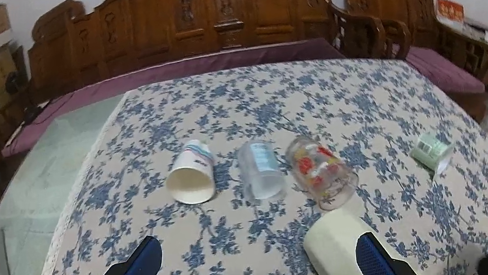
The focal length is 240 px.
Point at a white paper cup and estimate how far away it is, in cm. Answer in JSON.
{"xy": [191, 183], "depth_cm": 33.3}
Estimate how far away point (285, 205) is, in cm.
33.9
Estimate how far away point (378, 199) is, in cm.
32.8
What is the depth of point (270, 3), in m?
1.120
